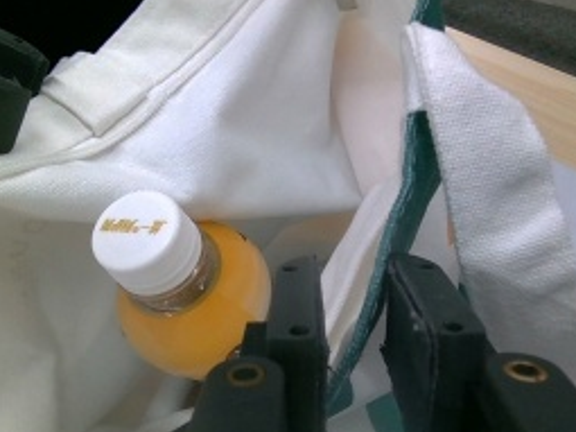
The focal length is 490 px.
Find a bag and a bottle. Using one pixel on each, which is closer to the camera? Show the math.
Bag: pixel (290, 109), depth ≈ 19.7 cm
Bottle: pixel (186, 268), depth ≈ 15.4 cm
Depths: 15.4 < 19.7
Closer to the camera: bottle
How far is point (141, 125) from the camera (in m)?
0.17
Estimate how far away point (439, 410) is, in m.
0.08
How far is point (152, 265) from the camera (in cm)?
14.2
